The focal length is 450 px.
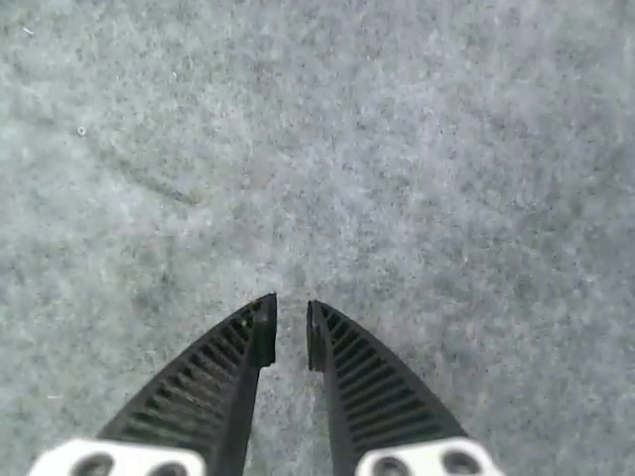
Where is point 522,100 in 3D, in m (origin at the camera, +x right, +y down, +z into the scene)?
(0.068, -0.048, 0.156)

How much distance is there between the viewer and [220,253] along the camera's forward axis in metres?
0.144

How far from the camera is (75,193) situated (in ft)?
0.474

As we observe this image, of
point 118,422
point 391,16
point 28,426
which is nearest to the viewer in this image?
point 118,422

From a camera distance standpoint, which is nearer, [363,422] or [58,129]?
[363,422]

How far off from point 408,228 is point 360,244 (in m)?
0.017

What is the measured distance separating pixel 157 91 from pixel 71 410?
105mm

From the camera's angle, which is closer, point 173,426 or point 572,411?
point 173,426

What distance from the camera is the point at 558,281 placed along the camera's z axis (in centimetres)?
14.9

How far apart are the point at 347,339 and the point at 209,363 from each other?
0.110ft

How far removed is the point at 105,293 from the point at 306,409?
7.3cm

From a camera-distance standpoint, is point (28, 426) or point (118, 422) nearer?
point (118, 422)

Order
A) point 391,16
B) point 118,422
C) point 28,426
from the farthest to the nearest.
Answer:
point 391,16, point 28,426, point 118,422

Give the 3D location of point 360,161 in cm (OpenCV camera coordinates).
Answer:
(1.1, -2.6, 15.1)

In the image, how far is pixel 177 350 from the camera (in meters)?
0.140

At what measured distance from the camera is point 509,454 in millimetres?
141

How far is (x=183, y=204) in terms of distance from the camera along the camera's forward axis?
14.6 centimetres

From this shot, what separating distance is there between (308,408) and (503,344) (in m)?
0.066

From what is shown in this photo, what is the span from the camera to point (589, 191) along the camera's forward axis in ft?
0.501

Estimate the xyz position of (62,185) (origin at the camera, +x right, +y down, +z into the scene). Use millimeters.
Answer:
(-85, -17, 144)

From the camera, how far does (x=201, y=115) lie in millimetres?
151

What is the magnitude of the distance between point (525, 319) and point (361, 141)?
3.15 inches

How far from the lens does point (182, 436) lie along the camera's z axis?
3.26 inches
